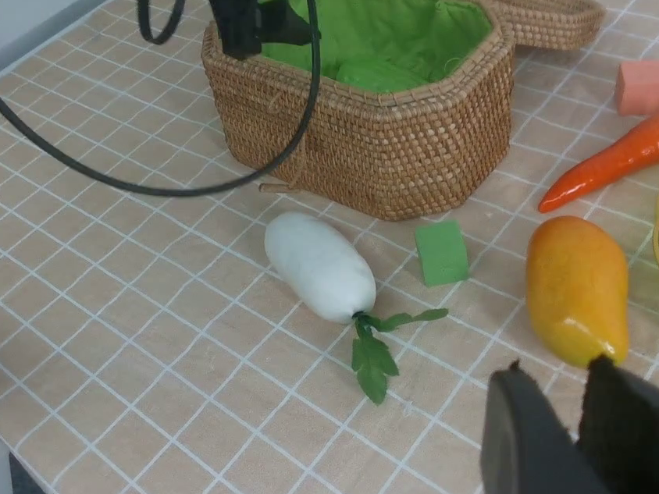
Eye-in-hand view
**Question:** Is point x=627, y=382 farther from the camera than point x=265, y=435, or is it the other way around?
**Answer:** point x=265, y=435

**Question:** closest to cam between point x=416, y=443 and point x=189, y=102?
**Answer:** point x=416, y=443

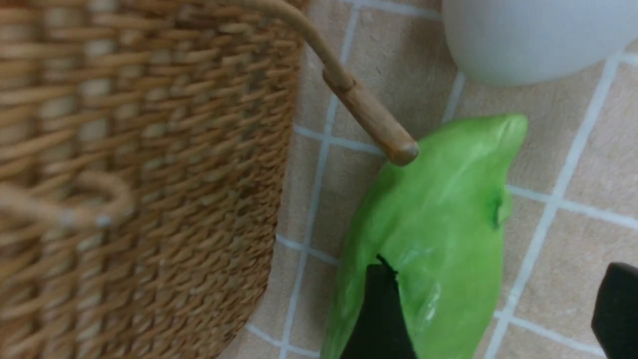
**Question:** Is point x=489, y=224 farther from the camera than point x=258, y=214, or is it the other way around?
**Answer:** point x=258, y=214

**Question:** closest to cam between point x=348, y=29 and point x=6, y=78?
**Answer:** point x=6, y=78

